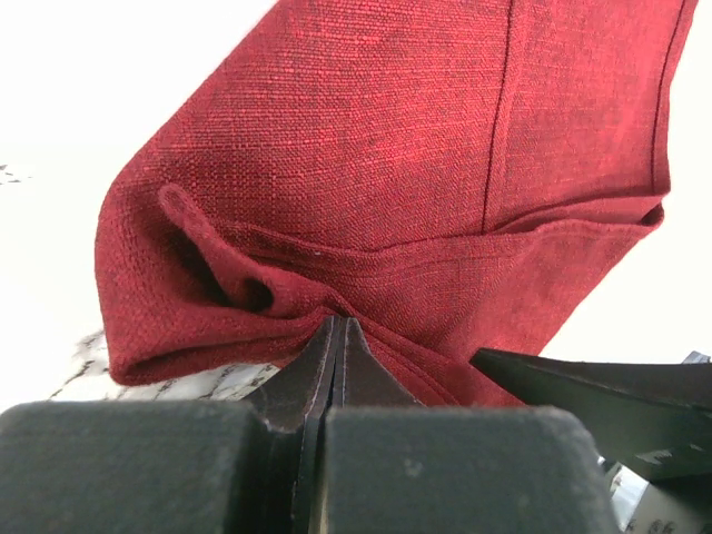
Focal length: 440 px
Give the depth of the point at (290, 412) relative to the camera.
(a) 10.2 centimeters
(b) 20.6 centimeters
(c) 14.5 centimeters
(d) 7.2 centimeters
(d)
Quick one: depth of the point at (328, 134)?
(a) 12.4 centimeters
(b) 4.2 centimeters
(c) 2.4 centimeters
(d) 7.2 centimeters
(a)
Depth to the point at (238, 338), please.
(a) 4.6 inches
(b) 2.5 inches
(a)
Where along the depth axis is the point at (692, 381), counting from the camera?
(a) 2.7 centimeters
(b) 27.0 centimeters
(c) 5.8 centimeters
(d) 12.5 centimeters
(d)
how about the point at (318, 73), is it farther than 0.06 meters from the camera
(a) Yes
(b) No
(a)
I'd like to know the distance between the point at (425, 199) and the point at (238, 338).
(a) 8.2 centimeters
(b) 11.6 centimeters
(a)
